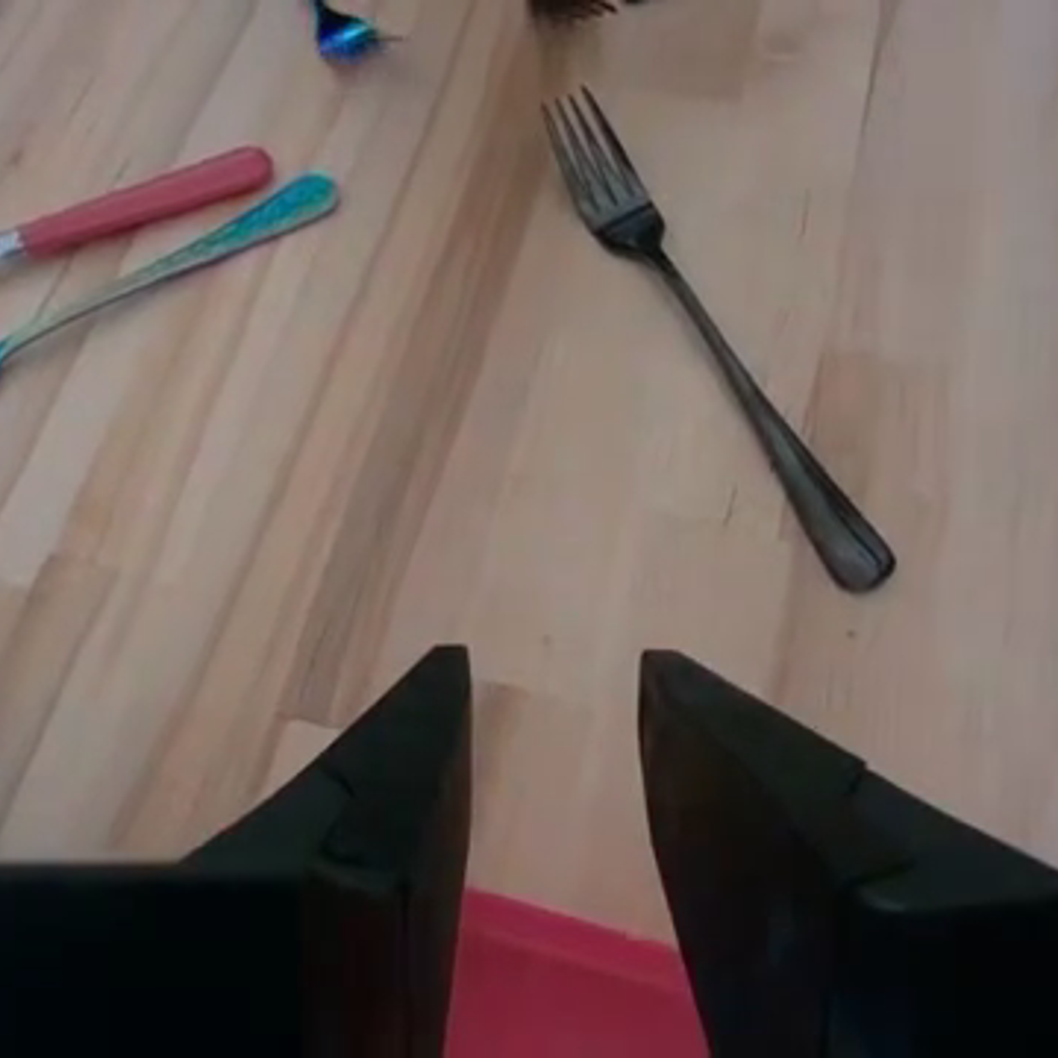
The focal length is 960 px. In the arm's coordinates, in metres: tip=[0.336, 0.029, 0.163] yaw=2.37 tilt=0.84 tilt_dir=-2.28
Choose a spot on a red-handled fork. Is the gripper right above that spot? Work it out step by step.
Red-handled fork: pixel (16, 251)
Spot straight below the gripper: (574, 896)
Offset right in the picture ≈ -0.198 m
Offset up in the picture ≈ 0.223 m
Picture right, in the arm's axes = (cos(yaw), sin(yaw)) = (cos(2.37), sin(2.37)) = (-0.717, 0.697)
Picture up, in the arm's axes = (-sin(yaw), cos(yaw)) = (-0.697, -0.717)
Move = offset right × picture right + offset up × picture up = -0.198 × (-0.717, 0.697) + 0.223 × (-0.697, -0.717) = (-0.013, -0.298) m
New position = tip + move = (0.336, 0.029) + (-0.013, -0.298) = (0.323, -0.269) m
Distance to move = √((-0.013)² + (-0.298)²) = 0.298 m
Lined up (within 0.02 m)? 0.298 ≥ 0.02, so no
